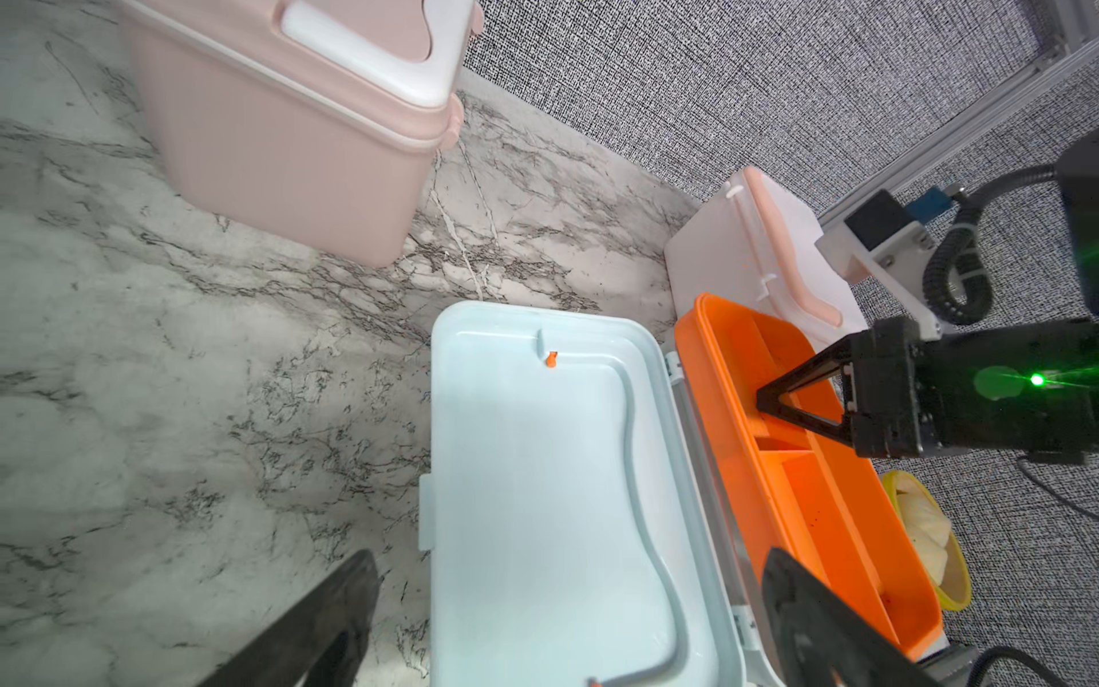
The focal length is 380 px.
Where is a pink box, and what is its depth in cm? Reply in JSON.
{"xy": [303, 108], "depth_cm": 21.1}
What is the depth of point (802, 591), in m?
0.078
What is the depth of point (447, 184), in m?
0.398
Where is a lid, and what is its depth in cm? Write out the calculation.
Pixel: (577, 590)
Edges: (420, 494), (698, 494)
Size in the image = 698 - 420 = 278 px
Physical size: about 15.7 cm
Distance from the camera = focal length * physical size / size in the image = 380 * 15.7 / 278 = 21.5 cm
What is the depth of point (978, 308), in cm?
18.5
